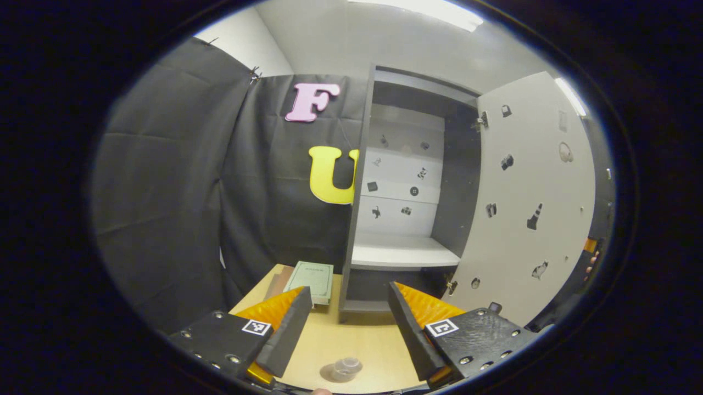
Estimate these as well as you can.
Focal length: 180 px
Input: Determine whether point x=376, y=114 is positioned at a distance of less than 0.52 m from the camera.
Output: no
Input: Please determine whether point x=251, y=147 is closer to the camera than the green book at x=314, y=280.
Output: no
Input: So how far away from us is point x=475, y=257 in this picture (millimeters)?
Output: 389 mm
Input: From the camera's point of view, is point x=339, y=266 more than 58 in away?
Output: no
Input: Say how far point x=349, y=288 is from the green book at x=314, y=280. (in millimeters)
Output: 162 mm
